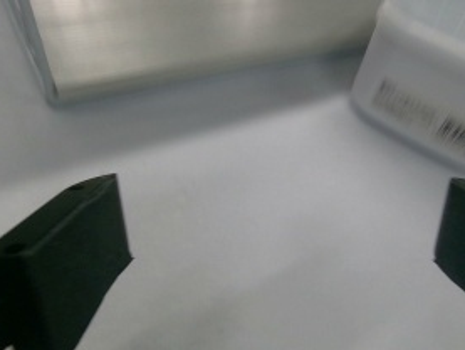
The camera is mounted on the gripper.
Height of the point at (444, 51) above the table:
4 centimetres
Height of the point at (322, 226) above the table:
0 centimetres
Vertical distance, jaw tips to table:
4 centimetres
